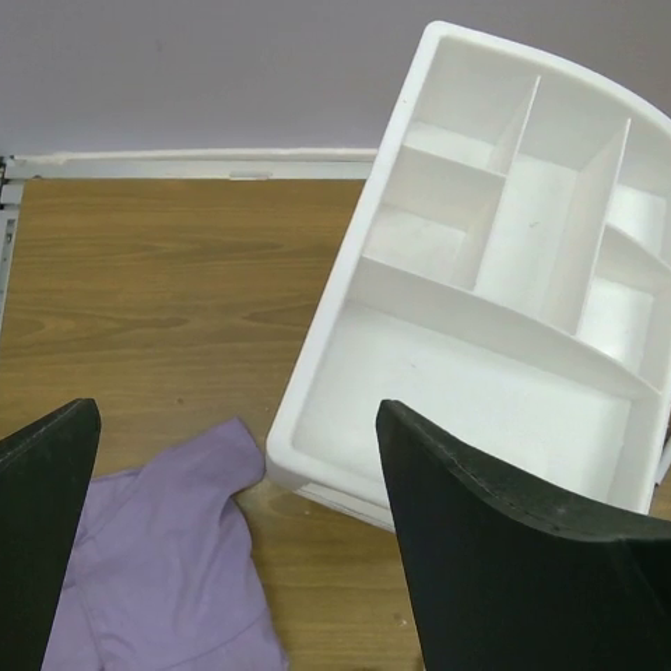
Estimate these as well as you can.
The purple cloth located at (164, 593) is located 32.1 cm from the end effector's fingertips.
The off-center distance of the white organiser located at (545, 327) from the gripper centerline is 13.7 cm to the right.
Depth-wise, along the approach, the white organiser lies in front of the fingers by 8.3 cm.
